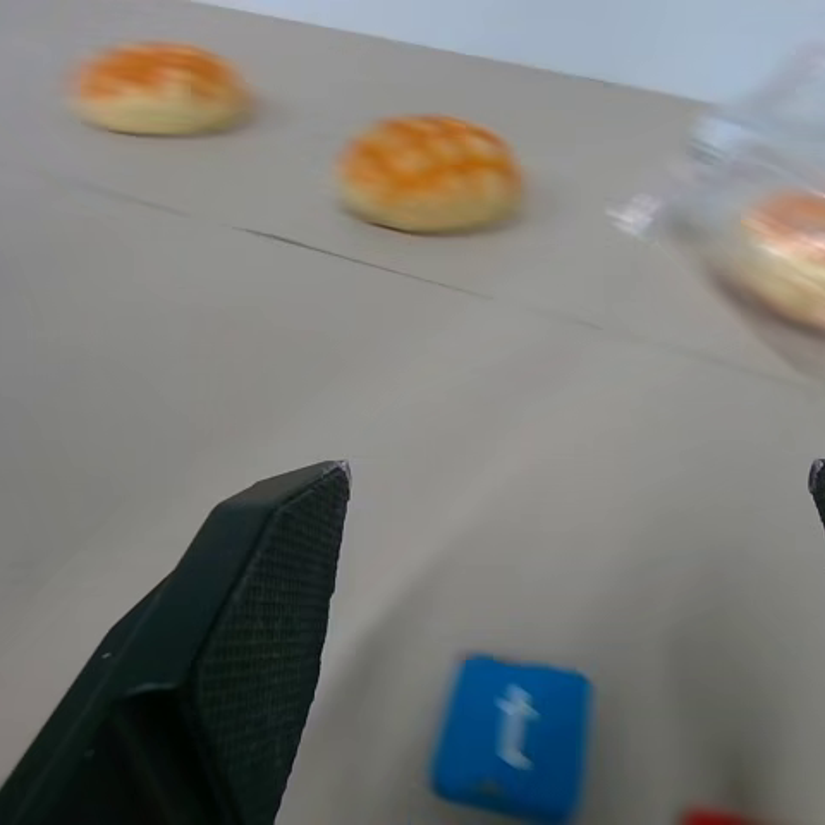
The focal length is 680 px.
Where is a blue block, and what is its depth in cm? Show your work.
Location: (511, 748)
Opposite edges: (444, 724), (584, 752)
Apparent size = sqrt((584 - 444)^2 + (752 - 724)^2) = 143 px
Actual size: about 3.0 cm
Distance from the camera = focal length * actual size / apparent size = 680 * 3.0 / 143 = 14.3 cm
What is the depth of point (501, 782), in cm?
13.5
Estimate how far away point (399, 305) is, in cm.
28.7
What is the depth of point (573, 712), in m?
0.145
